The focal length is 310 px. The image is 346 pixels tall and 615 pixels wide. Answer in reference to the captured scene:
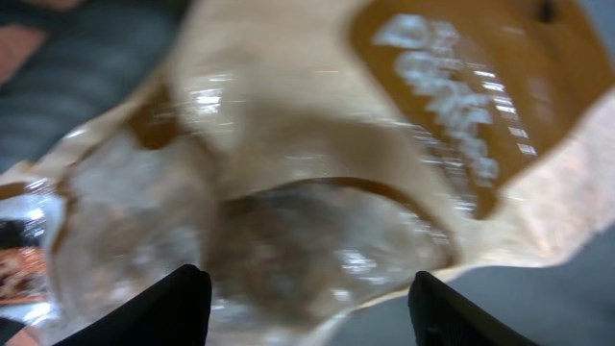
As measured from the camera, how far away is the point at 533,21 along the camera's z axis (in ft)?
0.31

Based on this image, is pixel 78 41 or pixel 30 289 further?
pixel 30 289

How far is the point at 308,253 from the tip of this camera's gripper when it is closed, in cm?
1.8

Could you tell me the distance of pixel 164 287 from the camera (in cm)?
7.7

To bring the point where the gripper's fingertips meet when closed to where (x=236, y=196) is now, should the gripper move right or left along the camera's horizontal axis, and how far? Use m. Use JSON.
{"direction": "left", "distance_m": 0.025}

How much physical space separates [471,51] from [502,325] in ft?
0.25

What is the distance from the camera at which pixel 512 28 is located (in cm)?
9.4

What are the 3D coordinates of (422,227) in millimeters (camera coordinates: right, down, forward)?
(41, 19, 112)

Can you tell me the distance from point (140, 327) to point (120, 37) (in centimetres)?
8.9

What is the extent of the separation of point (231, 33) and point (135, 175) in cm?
5.9

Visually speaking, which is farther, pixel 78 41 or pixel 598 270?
pixel 598 270

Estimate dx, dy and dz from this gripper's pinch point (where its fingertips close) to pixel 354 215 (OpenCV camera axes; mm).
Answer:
(17, -19, 16)

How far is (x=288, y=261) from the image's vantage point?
4.41 inches

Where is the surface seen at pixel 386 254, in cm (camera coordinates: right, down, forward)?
(2.8, 2.9, 11.2)

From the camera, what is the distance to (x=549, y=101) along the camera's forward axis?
3.92 inches

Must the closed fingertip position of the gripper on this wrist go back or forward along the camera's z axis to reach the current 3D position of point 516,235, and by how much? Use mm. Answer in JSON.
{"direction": "forward", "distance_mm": 19}

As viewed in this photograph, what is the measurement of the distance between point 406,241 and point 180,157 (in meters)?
0.09

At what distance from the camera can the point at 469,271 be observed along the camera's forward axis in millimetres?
127

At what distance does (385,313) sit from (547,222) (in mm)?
73

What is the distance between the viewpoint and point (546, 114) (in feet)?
0.33

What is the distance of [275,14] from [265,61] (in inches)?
0.58

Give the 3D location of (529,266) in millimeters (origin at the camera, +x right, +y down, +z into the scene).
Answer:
(89, 37, 124)

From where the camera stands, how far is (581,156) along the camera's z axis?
105mm

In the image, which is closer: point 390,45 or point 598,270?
point 390,45

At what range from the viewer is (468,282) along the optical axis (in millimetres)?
129
